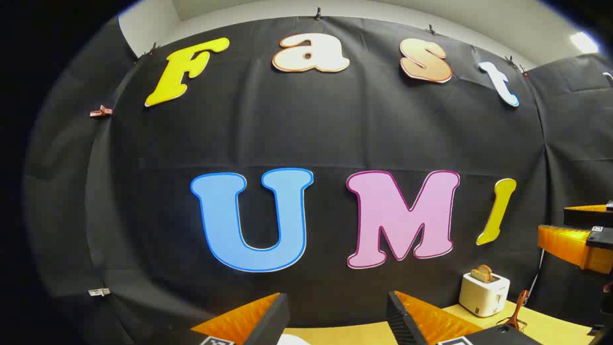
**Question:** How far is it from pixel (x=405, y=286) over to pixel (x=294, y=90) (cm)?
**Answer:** 76.1

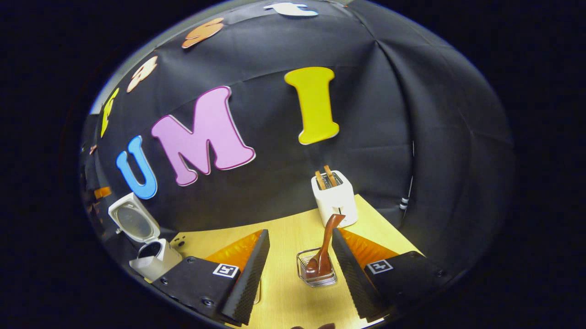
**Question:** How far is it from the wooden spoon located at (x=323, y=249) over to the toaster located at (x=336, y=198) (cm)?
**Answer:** 18.8

